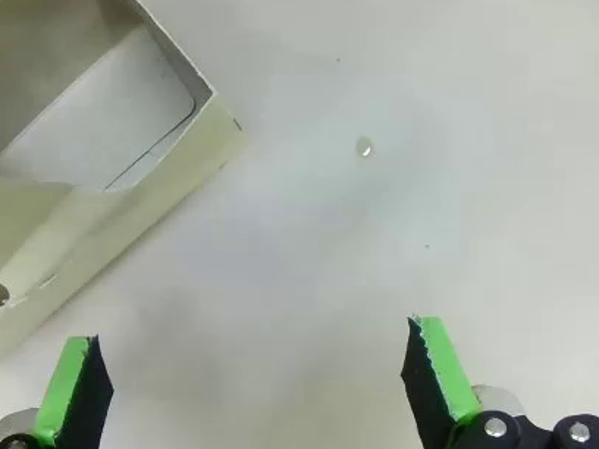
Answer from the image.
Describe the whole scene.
A mostly bare, off-white surface fills the view, with a small shiny spot and a few dark specks on it. Part of an open, pale cardboard box comes in from the upper left. Two gripper fingers with green and black parts reach in at the bottom corners.
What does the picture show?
A gripper with green and black fingers is above a pale surface, with part of an open cardboard box at the upper left.
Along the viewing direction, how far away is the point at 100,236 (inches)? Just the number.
8.1
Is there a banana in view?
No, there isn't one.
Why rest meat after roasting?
Resting helps the meat keep its juices when it is cut.
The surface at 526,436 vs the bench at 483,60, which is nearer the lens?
surface at 526,436
